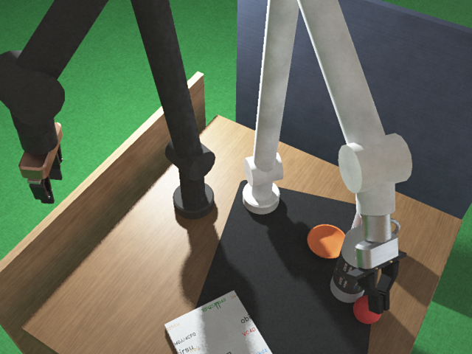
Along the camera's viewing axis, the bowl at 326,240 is 1262 millimeters out.
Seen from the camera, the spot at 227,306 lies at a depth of 1138 millimeters.
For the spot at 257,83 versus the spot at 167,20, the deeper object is the spot at 257,83.
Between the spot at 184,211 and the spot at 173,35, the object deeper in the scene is the spot at 184,211.
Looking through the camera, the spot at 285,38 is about 906 millimeters away.
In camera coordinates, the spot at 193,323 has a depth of 1112 millimeters.
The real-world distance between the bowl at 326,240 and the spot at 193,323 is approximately 379 millimeters.
